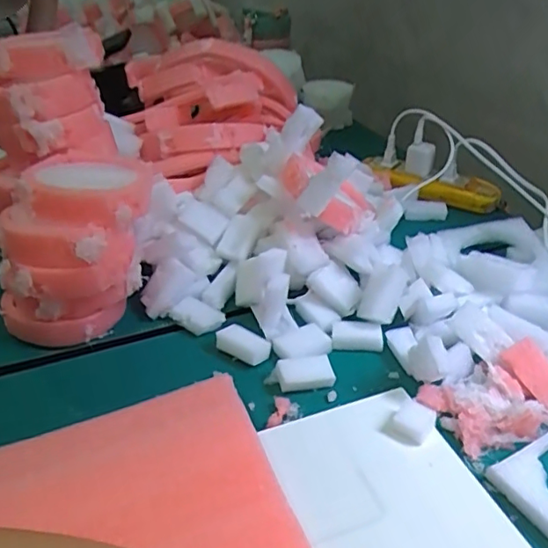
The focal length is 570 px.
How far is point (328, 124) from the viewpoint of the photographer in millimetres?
898

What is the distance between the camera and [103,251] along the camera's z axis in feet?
1.432

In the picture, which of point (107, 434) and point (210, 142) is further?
point (210, 142)

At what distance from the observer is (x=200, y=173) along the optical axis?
2.072ft

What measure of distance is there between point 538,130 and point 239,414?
2.196ft

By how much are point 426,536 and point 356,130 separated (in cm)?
72.0

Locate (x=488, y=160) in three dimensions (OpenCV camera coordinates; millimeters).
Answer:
(261, -138, 686)

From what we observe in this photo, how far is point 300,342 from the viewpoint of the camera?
479 mm

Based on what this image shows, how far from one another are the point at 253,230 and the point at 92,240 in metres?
0.177

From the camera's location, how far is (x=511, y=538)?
0.334 metres

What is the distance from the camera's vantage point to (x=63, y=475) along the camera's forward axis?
35.6 centimetres

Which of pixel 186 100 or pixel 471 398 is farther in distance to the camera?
pixel 186 100

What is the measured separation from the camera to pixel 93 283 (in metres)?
0.453

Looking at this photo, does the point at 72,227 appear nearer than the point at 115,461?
No

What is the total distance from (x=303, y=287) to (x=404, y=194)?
0.203 meters

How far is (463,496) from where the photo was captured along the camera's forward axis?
0.353m

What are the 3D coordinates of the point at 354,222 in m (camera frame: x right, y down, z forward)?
(0.077, -0.049, 0.534)

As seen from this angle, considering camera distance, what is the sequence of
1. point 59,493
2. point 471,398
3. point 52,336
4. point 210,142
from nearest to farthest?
point 59,493, point 471,398, point 52,336, point 210,142

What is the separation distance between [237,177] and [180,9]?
2.542 ft

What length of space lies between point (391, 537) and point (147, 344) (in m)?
0.263

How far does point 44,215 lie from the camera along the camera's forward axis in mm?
435

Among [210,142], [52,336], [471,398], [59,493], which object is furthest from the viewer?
[210,142]

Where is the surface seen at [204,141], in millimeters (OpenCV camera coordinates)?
(-81, -154, 657)
